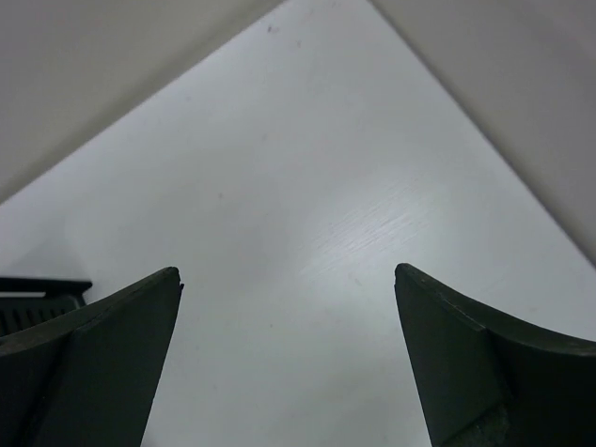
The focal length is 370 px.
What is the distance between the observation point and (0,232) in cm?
48.3

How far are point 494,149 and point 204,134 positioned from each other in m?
0.32

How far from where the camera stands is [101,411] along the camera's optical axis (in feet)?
0.29

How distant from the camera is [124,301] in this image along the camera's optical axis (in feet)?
0.34

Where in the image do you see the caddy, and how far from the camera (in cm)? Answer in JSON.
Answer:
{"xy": [39, 293], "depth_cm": 38.2}

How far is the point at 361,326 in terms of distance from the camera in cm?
36.3

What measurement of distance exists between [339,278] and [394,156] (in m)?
0.14

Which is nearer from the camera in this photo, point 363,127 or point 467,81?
point 467,81

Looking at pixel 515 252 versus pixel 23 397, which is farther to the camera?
pixel 515 252

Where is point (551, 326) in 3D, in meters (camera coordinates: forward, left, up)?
(0.327, -0.227, -0.092)

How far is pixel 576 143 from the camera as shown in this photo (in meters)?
0.29

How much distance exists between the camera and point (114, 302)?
0.337 ft

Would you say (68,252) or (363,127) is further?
(68,252)

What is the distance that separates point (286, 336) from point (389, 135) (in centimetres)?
23.5

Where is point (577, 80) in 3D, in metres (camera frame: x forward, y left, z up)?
(0.277, -0.211, 0.108)

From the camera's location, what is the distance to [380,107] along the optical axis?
401 millimetres

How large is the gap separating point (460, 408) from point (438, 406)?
15 millimetres

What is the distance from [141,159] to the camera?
1.494 feet
